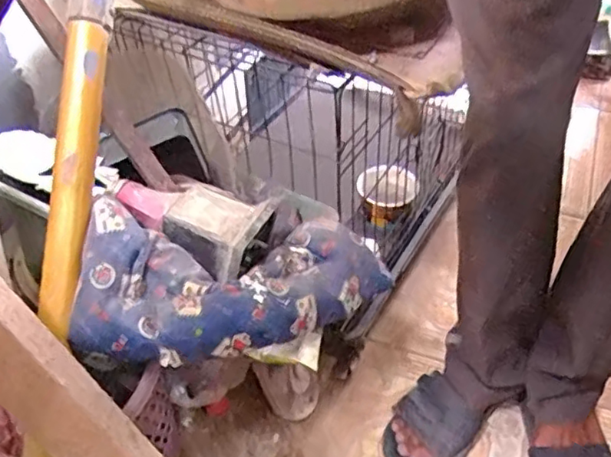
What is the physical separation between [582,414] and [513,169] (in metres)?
0.405

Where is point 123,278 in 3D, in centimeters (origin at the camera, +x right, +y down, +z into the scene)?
(-16.5, 4.6, 54.3)

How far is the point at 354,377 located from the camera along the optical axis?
929 mm

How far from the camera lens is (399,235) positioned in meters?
1.043

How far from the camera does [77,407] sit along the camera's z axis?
0.494 meters

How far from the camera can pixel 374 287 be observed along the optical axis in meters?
0.648

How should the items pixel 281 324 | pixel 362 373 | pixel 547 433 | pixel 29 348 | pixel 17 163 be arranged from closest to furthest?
pixel 29 348
pixel 281 324
pixel 17 163
pixel 547 433
pixel 362 373

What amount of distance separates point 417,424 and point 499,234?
0.341 m

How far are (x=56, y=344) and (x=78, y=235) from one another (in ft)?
0.345

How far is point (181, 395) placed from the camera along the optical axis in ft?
2.614

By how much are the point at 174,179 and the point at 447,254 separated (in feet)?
1.921

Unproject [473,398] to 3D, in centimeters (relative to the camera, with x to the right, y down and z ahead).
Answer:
(23.0, 23.3, 82.3)

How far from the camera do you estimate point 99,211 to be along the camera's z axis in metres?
0.552

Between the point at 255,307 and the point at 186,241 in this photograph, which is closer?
the point at 255,307

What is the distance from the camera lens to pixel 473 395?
2.704 ft

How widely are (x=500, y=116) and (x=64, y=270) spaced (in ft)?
1.390

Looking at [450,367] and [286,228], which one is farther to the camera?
[450,367]

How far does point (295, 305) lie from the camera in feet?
1.825

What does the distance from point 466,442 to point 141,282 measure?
1.686 ft

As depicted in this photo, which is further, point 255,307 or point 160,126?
point 160,126

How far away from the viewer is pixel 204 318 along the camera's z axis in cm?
52.1

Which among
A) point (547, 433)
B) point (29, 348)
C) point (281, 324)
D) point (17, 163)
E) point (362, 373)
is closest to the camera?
point (29, 348)

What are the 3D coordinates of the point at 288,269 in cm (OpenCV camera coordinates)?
(-1.7, 4.0, 59.1)
